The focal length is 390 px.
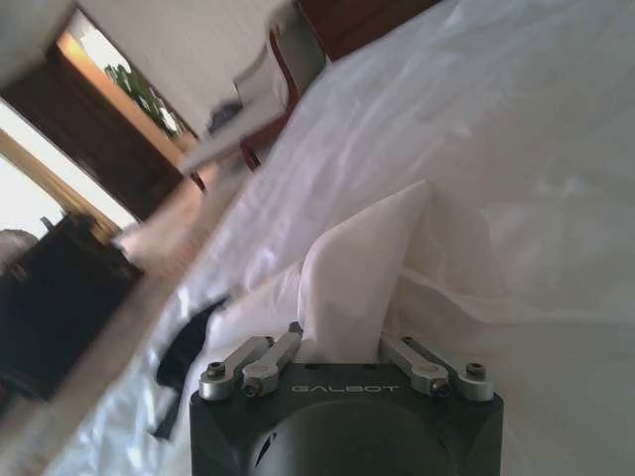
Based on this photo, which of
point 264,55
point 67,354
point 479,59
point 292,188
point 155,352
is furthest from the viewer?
point 264,55

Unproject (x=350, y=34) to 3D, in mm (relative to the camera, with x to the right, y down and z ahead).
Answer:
(265, -1444, 2705)

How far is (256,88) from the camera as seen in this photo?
3.618 metres

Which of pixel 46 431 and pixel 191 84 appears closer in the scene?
pixel 46 431

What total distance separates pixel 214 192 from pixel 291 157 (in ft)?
9.109

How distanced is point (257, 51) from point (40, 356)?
9.678 ft

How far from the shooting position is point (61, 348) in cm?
270.7

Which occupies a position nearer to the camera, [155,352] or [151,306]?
[155,352]

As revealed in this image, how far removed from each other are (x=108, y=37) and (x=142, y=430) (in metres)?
4.349

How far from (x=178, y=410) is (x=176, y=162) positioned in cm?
491.2

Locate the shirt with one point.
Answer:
(349, 273)

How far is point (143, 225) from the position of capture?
458.2 centimetres

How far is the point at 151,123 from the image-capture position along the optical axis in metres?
4.847

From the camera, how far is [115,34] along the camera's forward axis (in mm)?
3758

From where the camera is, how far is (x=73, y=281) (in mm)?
2943

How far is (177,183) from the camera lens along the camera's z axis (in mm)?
4986

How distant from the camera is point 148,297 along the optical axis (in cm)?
283.0

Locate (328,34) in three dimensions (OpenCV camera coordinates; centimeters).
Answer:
(11.4, -147.2, 275.7)
